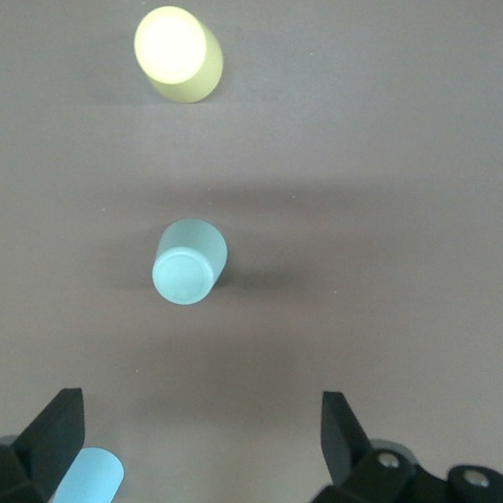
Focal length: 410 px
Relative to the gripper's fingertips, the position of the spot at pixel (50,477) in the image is lower.
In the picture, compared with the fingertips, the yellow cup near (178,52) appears higher.
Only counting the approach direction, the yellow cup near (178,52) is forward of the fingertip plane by 17.9 cm.
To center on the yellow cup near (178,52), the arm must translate left.
